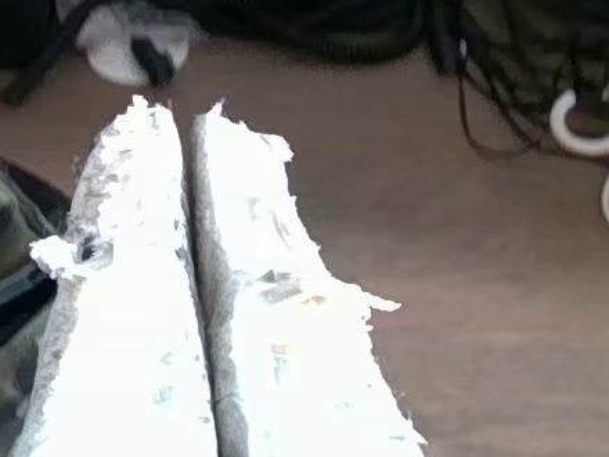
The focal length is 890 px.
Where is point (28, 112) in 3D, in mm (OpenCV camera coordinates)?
(-303, -126, 940)

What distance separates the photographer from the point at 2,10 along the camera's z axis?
2.938ft

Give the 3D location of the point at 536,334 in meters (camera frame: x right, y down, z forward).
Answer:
(0.194, 0.093, 0.846)

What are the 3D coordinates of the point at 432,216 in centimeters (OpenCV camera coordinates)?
(11.7, -1.1, 91.1)

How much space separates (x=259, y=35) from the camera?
101.5 cm

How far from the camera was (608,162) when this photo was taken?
3.172ft

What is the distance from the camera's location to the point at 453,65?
40.07 inches

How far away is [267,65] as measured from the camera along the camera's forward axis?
101.2 cm

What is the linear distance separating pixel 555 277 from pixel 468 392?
151mm

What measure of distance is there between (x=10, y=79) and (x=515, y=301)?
22.57 inches

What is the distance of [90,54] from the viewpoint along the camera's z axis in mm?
994

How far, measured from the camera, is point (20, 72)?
3.182 ft

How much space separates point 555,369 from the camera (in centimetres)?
82.9

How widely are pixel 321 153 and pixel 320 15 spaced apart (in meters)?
0.175

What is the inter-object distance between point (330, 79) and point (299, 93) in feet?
0.135

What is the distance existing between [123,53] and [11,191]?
335 mm

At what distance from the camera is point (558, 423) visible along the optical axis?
2.624ft
